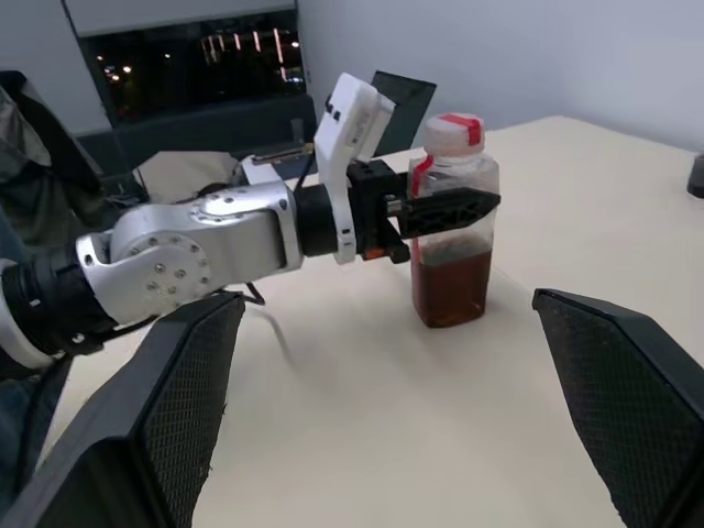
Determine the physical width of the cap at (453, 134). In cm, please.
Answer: 3.9 cm
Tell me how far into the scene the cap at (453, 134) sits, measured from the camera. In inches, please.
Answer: 11.3 in
